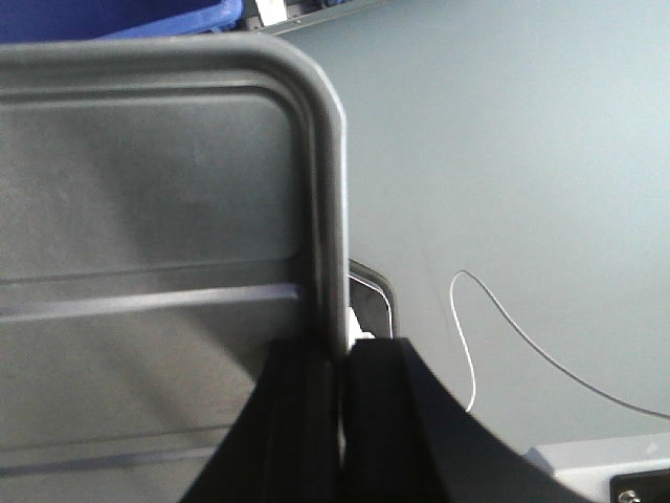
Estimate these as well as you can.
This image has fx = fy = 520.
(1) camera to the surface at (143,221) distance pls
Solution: 11.3 cm.
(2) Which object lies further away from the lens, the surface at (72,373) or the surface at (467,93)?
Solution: The surface at (467,93).
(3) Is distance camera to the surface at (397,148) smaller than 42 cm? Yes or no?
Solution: No.
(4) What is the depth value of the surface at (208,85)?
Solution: 10.1 cm.
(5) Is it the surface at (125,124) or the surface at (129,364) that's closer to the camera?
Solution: The surface at (125,124).
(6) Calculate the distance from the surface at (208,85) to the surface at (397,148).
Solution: 93.0 cm.
